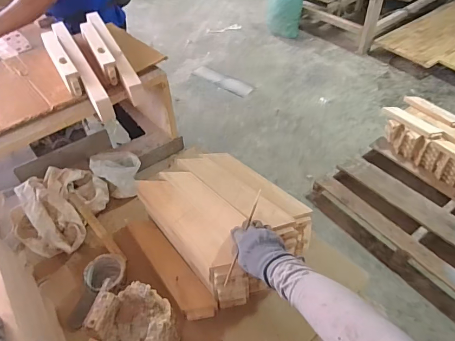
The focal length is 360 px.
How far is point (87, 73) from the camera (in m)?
0.81
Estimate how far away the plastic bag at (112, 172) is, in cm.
94.8
